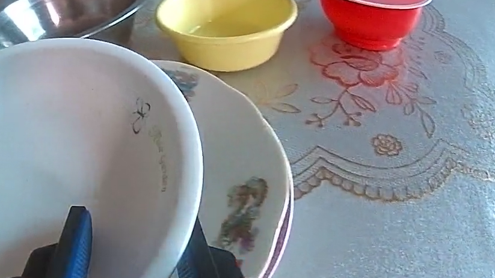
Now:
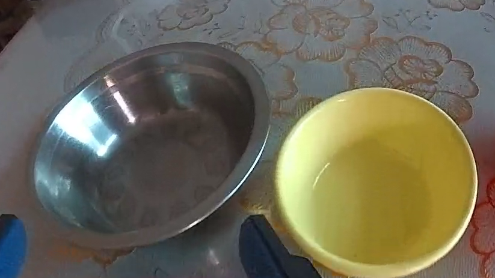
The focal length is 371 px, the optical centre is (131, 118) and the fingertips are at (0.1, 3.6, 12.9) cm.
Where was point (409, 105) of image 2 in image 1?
out of view
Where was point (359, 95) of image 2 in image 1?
out of view
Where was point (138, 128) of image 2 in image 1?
[58, 27]
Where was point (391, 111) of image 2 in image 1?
out of view
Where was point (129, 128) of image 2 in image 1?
[52, 26]
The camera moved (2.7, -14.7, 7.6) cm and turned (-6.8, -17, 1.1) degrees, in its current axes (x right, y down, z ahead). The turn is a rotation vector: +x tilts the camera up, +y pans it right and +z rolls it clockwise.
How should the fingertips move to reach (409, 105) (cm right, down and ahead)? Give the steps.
In image 1: out of view, so can't triangulate
Estimated depth ≈ 17.4 cm
Right of the camera ≈ 16.4 cm
Down from the camera ≈ -0.7 cm
From the fingertips = (right, down, depth) − fingertips = (16.4, -0.7, 17.4) − (0.1, 3.6, 12.9) = (16.3, -4.3, 4.5) cm
Is that point where the fingertips would close? no
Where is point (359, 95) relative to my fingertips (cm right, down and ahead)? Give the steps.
In image 1: out of view, so can't triangulate
Estimated depth ≈ 19.4 cm
Right of the camera ≈ 13.8 cm
Down from the camera ≈ -1.4 cm
From the fingertips = (right, down, depth) − fingertips = (13.8, -1.4, 19.4) − (0.1, 3.6, 12.9) = (13.7, -5.0, 6.5) cm
Is that point where the fingertips would close? no
